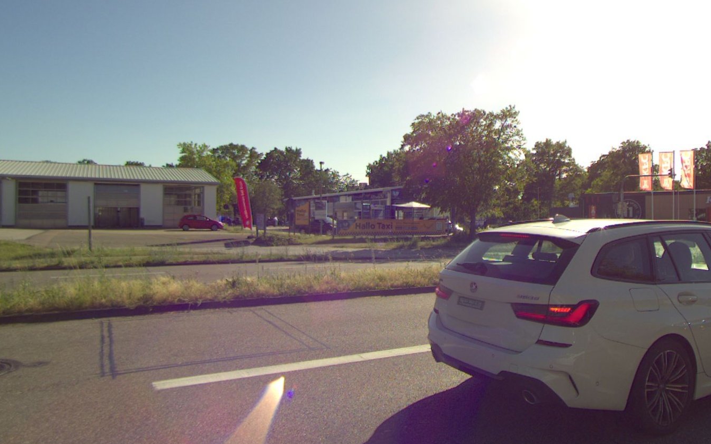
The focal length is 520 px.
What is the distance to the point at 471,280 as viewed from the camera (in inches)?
146

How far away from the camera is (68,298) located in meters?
7.82

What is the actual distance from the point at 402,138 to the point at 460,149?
11.7ft

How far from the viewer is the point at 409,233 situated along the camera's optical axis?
3566cm

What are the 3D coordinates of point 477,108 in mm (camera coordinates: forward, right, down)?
(31599, 7609, -6722)

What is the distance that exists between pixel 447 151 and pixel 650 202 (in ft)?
179

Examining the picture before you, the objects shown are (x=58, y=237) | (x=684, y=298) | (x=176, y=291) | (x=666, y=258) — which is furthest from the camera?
(x=58, y=237)

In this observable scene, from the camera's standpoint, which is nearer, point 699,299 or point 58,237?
point 699,299

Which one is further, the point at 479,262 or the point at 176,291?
the point at 176,291

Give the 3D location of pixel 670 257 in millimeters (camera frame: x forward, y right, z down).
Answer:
(3902, 2480, 270)

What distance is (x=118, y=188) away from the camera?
53.1 metres

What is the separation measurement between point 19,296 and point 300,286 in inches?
157

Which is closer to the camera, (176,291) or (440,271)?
(440,271)

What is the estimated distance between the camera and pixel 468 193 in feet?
104

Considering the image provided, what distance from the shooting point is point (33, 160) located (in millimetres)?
56689

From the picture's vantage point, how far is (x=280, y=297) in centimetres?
884

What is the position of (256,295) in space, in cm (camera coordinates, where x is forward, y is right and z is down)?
(871, -158, 116)

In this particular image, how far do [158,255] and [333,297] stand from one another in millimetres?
13128

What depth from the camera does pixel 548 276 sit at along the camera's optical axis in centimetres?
346

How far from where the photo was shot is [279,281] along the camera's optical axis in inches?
365

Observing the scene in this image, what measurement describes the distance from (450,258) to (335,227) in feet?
98.6

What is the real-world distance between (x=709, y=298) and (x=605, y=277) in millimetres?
1061

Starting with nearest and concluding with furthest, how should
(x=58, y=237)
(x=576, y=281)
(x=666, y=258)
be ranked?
(x=576, y=281), (x=666, y=258), (x=58, y=237)
